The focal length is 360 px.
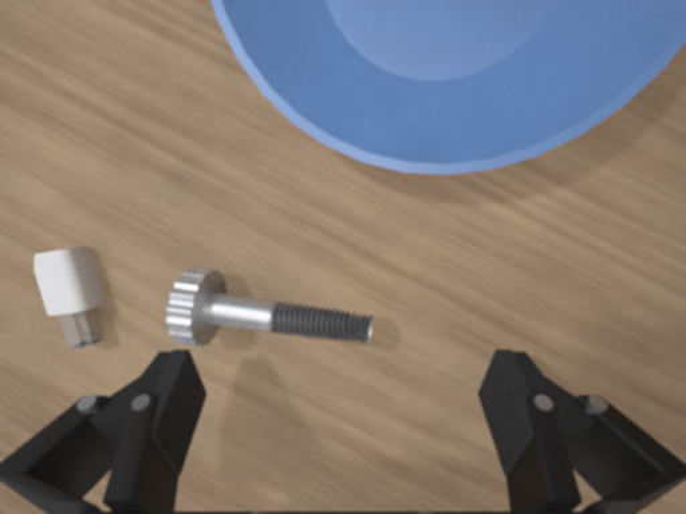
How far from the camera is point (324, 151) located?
13.1 centimetres

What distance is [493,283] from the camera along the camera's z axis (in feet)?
0.435

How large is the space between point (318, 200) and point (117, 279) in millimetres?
93

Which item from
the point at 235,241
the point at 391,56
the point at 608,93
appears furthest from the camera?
the point at 235,241

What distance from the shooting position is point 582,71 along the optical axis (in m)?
0.103

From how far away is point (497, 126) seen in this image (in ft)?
0.350

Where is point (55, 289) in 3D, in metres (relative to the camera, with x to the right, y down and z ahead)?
(-0.112, 0.013, 0.139)

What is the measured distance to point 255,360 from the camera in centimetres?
15.0

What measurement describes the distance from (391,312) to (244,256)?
6.2 cm

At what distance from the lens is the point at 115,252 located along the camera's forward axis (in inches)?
5.84

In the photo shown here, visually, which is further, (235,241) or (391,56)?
(235,241)

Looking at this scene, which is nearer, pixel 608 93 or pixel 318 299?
pixel 608 93

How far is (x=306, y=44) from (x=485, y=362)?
0.130 meters

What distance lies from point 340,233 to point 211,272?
5.0 cm

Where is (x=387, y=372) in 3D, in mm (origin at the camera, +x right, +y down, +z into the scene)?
(18, 47, 144)

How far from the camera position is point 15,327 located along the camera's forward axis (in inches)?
6.35

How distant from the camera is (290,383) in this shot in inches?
5.91
